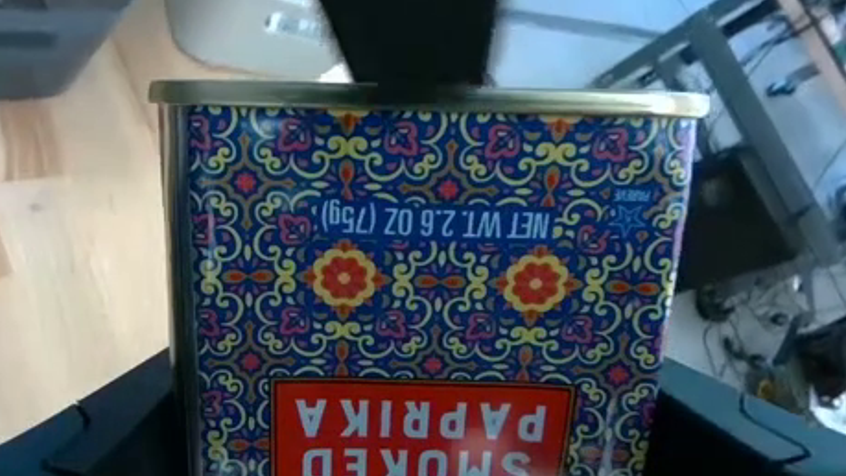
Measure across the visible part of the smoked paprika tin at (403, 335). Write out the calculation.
Physical size ~ 5.6 cm
Edge pixels: (174, 335), (660, 335)
Apparent size = 660 - 174 = 486 px
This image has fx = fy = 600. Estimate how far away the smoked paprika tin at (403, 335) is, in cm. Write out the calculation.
Depth = focal length * physical size / apparent size = 600 * 5.6 / 486 = 6.9 cm
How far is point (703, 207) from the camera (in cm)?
250.5
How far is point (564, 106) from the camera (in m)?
0.061
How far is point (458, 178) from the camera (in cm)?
6.3
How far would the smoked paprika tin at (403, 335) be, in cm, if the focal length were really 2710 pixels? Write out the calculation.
Depth = focal length * physical size / apparent size = 2710 * 5.6 / 486 = 31.2 cm
